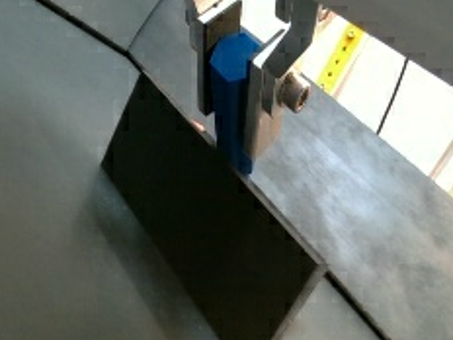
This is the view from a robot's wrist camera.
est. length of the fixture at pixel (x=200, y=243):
11.9 cm
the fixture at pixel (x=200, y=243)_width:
5.0 cm
